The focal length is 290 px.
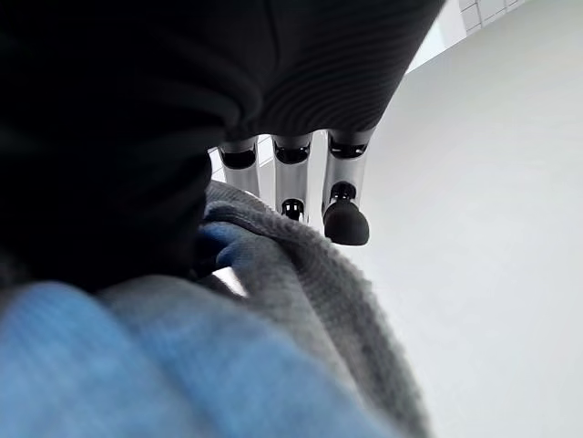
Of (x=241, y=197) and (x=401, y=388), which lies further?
(x=241, y=197)

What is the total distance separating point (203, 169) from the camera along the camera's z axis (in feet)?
0.222

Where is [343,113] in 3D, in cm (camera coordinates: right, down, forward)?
(1.9, -3.4, 8.3)

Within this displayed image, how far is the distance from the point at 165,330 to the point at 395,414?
2.08 inches

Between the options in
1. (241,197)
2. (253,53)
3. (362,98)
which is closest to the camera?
(253,53)

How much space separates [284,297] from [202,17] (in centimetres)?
6.1

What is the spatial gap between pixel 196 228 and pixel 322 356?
0.043m

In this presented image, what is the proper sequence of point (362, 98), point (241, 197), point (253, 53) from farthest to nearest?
1. point (241, 197)
2. point (362, 98)
3. point (253, 53)

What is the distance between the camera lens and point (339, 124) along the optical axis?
3.54 inches

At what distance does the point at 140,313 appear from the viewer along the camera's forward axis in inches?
2.49

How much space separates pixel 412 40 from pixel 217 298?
73 millimetres

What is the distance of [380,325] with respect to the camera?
74mm

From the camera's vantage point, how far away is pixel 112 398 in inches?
1.99

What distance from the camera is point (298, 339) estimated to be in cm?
6.9

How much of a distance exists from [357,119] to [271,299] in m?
0.059

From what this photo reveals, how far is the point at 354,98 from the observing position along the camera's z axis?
75mm

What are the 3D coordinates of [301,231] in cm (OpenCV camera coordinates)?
(0.7, -0.1, 9.0)

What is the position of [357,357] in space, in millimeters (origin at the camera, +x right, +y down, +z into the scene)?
(20, 30, 71)

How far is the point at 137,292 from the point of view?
68 millimetres

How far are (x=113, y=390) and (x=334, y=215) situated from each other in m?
0.095

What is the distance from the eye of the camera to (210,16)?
0.155 ft

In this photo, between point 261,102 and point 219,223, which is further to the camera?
point 219,223

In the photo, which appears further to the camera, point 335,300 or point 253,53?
point 335,300
